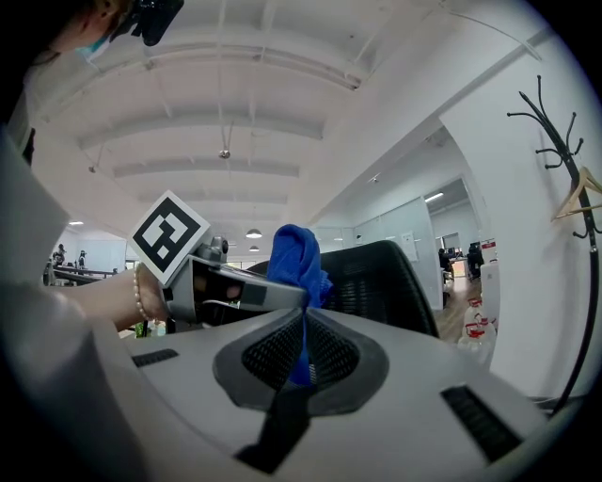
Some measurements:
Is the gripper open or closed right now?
It looks closed, with its two jaws pinched together on some fabric.

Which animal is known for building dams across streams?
The beaver

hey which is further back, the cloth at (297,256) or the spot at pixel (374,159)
The spot at pixel (374,159)

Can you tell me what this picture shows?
A fisheye view from a gripper shows its jaws holding a blue cloth in front of a black mesh-backed chair, in a bright white room with a coat rack on the right.

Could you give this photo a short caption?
A gripper holds a blue cloth by a black chair in a white office space.

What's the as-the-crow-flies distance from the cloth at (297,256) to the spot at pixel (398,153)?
1.71 m

